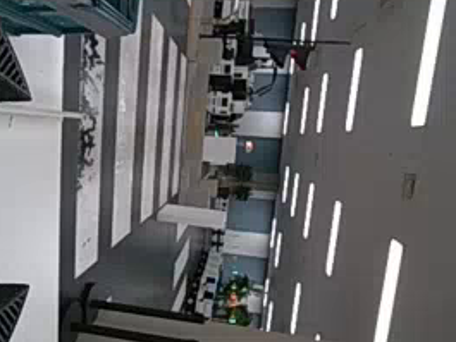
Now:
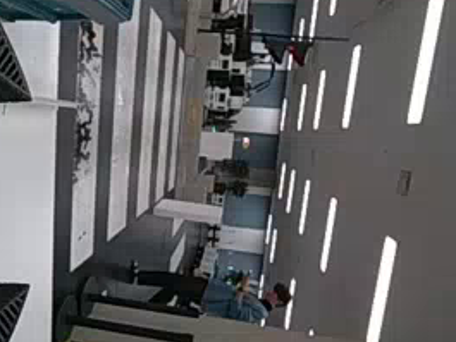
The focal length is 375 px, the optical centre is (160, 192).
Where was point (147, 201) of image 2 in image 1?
[150, 207]
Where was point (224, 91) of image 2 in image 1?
[226, 96]
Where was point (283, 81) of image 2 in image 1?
[285, 85]
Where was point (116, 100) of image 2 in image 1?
[119, 107]
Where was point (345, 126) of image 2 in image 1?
[348, 129]
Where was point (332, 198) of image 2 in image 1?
[337, 201]
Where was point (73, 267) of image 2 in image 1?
[77, 273]
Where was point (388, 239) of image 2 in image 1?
[393, 242]
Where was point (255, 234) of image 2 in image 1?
[260, 238]
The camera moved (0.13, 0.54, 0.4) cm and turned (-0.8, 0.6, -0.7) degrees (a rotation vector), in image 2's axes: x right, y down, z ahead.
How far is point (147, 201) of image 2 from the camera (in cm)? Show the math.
Match in image 1: (150, 207)
Lens distortion: small
Corrected for the turn = (150, 207) rotated by (0.8, -0.6, 0.7) degrees = (146, 202)
Parallax in x = 146 - 147 = -1 px, too small to triangulate
Estimated depth ≈ 465.6 cm
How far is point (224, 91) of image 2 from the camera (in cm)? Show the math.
Match in image 1: (226, 96)
Lens distortion: small
Corrected for the turn = (226, 96) rotated by (0.8, -0.6, 0.7) degrees = (223, 91)
Parallax in x = 223 - 224 = -1 px, too small to triangulate
Estimated depth ≈ 881.5 cm
